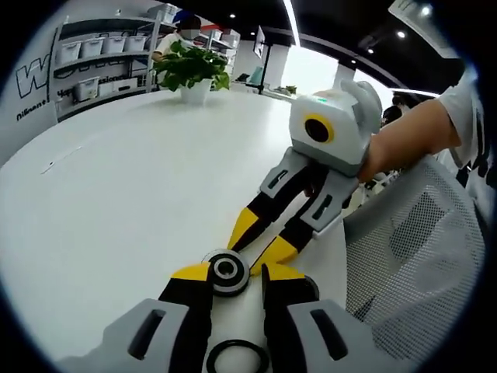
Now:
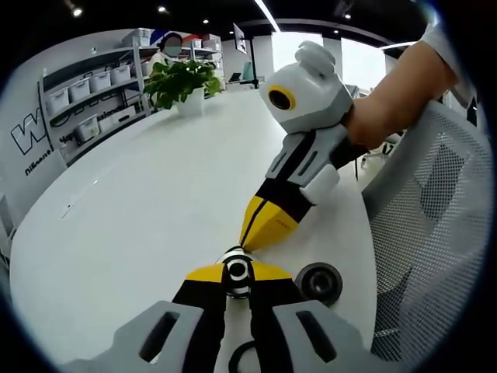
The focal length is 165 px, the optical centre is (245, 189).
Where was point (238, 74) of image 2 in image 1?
[246, 76]
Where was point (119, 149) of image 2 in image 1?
[113, 118]
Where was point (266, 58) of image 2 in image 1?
[277, 68]
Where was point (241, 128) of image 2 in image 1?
[239, 130]
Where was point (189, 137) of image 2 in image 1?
[187, 125]
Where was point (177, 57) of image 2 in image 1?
[192, 42]
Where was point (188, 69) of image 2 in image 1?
[204, 57]
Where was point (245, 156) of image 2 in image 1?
[240, 159]
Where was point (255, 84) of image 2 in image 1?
[260, 90]
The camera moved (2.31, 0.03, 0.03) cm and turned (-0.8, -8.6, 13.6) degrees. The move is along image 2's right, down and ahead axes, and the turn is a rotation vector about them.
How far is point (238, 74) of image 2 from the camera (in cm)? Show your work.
In image 1: (246, 76)
Lens distortion: too large to triangulate
Estimated depth ≈ 167.4 cm
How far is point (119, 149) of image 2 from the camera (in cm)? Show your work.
In image 1: (113, 118)
Lens distortion: too large to triangulate
Estimated depth ≈ 48.7 cm
